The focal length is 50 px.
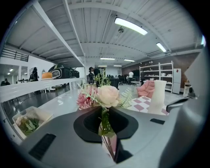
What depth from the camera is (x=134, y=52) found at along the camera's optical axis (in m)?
2.865

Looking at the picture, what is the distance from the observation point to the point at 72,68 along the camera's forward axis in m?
1.069

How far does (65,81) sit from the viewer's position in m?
0.444

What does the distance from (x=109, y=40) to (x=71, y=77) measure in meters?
2.532

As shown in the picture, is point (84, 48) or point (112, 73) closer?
point (84, 48)

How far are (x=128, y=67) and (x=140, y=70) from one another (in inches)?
62.61

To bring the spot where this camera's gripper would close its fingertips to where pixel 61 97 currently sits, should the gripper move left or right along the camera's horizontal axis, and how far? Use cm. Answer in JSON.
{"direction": "left", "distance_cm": 98.8}

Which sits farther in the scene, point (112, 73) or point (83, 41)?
point (112, 73)

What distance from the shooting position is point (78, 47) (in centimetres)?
107.4

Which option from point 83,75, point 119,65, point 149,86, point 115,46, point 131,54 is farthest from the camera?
point 119,65

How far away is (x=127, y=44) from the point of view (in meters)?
2.391

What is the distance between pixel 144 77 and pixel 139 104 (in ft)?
15.814

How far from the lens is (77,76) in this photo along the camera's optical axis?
145.6cm

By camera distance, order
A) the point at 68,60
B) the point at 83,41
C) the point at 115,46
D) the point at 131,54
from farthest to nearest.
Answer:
1. the point at 131,54
2. the point at 115,46
3. the point at 83,41
4. the point at 68,60

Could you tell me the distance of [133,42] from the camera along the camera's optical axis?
2081 mm

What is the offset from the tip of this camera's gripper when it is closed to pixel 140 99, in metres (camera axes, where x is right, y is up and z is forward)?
(0.401, -0.141, 0.356)

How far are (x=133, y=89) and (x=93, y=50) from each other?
4026 millimetres

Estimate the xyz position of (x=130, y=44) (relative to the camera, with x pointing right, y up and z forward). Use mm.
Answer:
(1503, 2224, 2257)

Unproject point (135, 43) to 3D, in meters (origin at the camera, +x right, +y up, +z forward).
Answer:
(1.825, 2.217, 2.117)

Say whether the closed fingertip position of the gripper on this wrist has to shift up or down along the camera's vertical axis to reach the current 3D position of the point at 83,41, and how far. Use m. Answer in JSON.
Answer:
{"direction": "up", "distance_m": 2.121}

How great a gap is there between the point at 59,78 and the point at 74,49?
102.4cm

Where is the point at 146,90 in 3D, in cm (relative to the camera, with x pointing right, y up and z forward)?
(159.6, -30.9, 154.1)

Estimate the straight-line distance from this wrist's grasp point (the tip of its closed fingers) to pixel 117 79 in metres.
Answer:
1.242

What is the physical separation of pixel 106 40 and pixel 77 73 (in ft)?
7.211

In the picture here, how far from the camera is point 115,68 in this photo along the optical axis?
228.71 inches

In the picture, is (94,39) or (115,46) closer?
(94,39)

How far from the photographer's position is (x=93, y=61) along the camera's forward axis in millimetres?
4962
